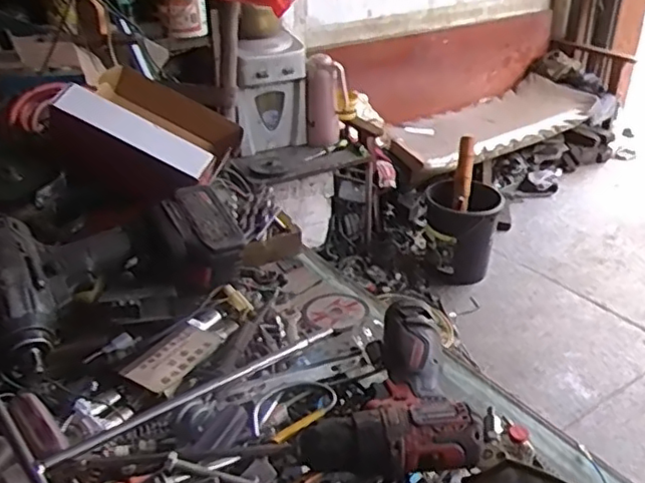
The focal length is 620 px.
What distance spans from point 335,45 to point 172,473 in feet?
8.55

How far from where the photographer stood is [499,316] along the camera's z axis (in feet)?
7.76

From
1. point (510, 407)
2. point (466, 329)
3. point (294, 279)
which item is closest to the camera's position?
point (510, 407)

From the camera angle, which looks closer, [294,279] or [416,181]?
[294,279]

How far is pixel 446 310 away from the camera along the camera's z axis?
2.39m

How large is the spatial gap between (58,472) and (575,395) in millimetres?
1899

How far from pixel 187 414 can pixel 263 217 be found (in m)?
0.35

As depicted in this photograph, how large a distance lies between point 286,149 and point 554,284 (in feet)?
4.20

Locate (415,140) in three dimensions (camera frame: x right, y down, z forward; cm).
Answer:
(43.7, -47.2, 288.1)

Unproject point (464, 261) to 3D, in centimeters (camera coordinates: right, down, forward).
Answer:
(58.4, 8.0, 251.3)

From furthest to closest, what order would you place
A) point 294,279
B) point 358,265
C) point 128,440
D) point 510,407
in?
point 358,265, point 294,279, point 510,407, point 128,440

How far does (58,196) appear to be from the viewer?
82.5 centimetres

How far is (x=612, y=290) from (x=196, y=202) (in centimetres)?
230.4

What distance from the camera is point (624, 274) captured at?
8.665 feet

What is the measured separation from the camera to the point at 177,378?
60.2 cm

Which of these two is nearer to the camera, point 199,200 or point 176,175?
point 199,200

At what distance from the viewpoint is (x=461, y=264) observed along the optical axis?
252.4 centimetres

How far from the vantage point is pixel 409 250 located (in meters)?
2.72

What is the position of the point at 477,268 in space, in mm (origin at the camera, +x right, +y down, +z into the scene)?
(645, 110, 2544)

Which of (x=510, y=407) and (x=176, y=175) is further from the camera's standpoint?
(x=176, y=175)

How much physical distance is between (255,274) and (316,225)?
165.1cm

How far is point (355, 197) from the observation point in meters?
2.44

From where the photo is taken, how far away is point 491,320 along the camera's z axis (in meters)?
2.34
